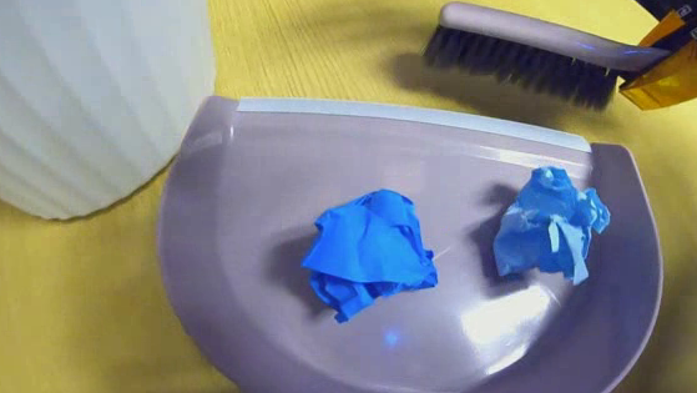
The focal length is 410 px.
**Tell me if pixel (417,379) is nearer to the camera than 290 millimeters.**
yes

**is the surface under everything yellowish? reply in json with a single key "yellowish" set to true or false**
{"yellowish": true}

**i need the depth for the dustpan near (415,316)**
140 millimeters

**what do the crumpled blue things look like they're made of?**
paper

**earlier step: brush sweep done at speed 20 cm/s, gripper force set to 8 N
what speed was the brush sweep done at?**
the brush sweep was done at 20 cm/s.

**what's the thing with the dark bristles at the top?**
a brush

